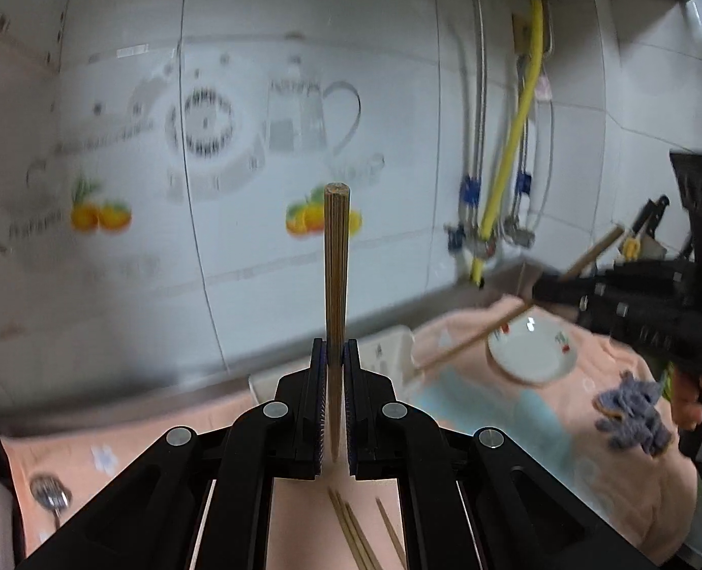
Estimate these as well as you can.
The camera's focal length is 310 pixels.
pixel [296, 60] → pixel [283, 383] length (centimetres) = 30.6
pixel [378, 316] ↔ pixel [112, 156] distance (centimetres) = 39.3
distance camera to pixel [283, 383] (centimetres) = 9.6
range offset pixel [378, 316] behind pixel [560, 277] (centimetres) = 28.6
